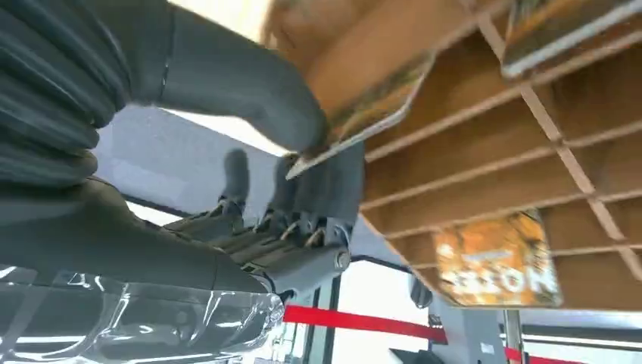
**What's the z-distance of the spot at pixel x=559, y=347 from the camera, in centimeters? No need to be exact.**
It's about 599 cm away.

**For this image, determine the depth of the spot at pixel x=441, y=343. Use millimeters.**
The depth is 1179 mm.

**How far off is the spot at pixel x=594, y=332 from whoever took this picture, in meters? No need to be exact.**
Close to 5.60 m.

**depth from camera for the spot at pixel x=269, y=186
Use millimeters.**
2212 mm.

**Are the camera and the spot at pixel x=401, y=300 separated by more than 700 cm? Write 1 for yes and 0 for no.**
0

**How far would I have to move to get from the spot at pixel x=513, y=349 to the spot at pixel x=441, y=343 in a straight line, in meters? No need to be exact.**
Approximately 0.57 m.

